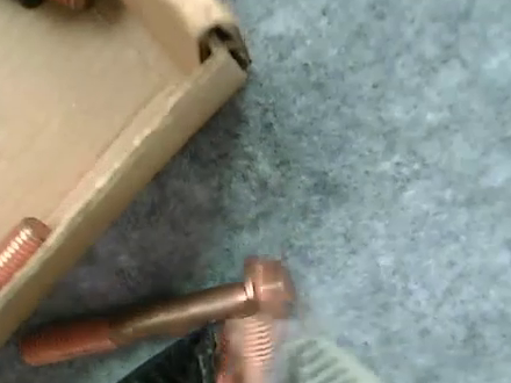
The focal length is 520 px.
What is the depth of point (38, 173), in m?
0.131
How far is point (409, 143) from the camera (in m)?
0.124
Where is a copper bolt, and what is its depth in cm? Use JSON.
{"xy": [265, 289], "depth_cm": 12.6}
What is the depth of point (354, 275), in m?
0.134
